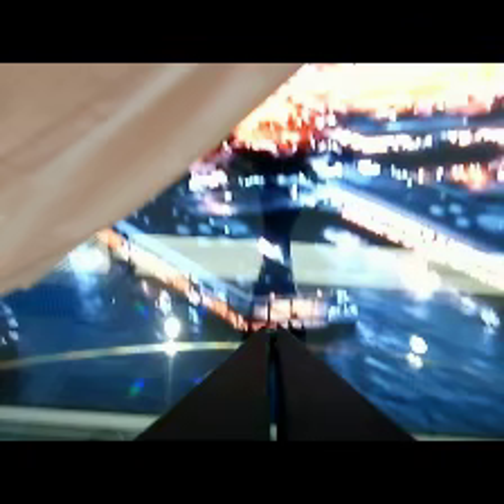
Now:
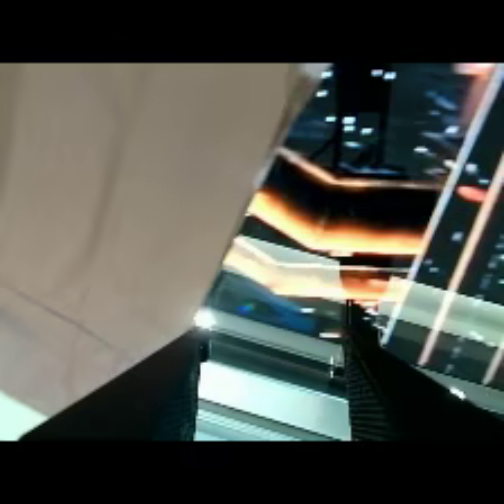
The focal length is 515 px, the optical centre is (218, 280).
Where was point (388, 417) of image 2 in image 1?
on the gripper
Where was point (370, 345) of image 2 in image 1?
on the gripper
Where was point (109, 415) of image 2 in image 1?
on the gripper
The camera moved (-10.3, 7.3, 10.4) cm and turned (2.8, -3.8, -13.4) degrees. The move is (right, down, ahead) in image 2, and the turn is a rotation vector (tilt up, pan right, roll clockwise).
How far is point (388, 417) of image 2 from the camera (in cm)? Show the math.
Match in image 1: it moves with the camera, so can't triangulate
Depth by eye: about 12.3 cm
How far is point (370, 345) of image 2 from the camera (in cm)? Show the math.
Match in image 1: it moves with the camera, so can't triangulate
Depth by eye: about 15.1 cm
